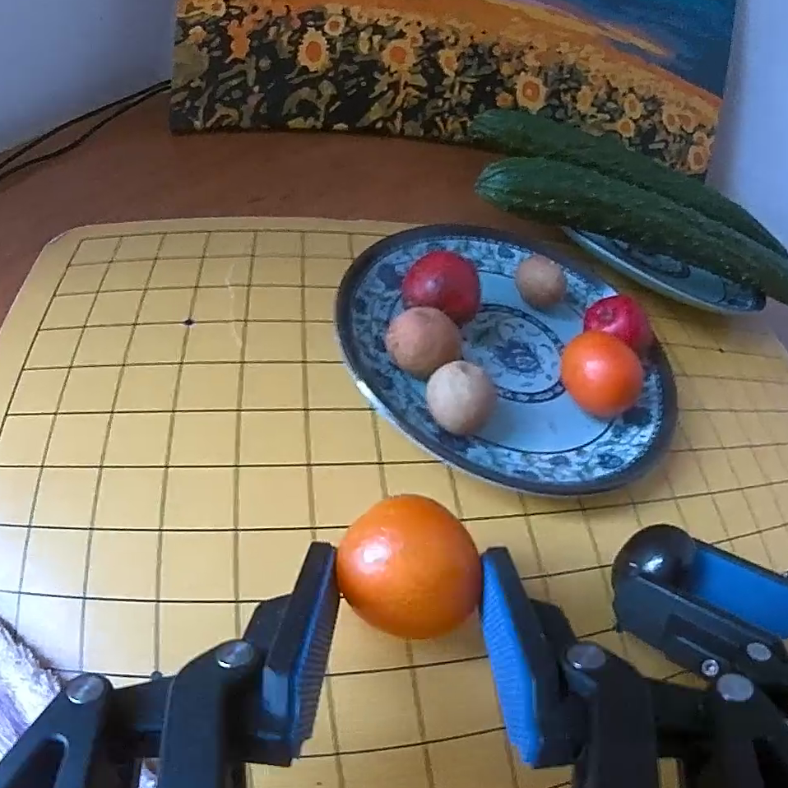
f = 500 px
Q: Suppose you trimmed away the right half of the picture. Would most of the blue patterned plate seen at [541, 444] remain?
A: No
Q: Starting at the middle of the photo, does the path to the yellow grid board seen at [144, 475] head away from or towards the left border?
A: Towards
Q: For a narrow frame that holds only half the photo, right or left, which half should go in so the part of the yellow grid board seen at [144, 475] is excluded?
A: Right
